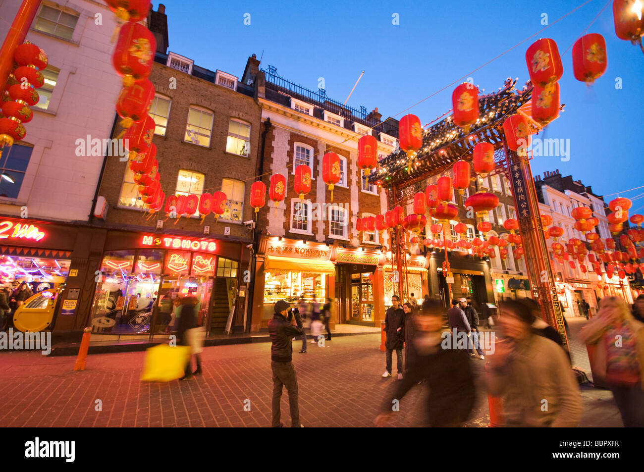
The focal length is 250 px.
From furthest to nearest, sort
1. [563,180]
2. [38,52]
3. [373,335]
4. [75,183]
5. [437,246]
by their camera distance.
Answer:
[563,180] → [437,246] → [373,335] → [75,183] → [38,52]

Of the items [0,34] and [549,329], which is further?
[0,34]

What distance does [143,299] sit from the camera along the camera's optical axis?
35.8ft

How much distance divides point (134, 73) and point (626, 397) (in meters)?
8.41

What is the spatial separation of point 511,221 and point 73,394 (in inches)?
615

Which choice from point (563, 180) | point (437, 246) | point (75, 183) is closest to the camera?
point (75, 183)

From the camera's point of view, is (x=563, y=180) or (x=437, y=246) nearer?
(x=437, y=246)

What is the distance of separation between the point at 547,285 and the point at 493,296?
1546 centimetres

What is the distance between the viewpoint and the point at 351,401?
15.8 ft

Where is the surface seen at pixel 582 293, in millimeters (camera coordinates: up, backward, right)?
(-6396, -27422, 28729)

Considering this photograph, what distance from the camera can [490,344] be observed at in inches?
419

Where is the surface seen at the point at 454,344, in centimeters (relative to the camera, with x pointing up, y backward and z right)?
(-112, -255, 136)

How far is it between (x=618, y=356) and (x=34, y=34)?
64.5 ft

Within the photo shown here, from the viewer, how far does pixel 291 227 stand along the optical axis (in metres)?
13.8

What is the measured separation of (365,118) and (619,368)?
2015 centimetres

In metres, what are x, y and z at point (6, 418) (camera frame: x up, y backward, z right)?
(-2.83, -3.86, -4.90)

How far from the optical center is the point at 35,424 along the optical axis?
3.74 metres

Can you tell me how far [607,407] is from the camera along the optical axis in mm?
4547

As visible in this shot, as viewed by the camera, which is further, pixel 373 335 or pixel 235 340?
pixel 373 335

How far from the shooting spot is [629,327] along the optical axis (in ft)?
9.59

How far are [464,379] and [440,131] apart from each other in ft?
32.4

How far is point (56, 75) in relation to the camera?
1055 cm

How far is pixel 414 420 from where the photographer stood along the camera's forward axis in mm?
4129
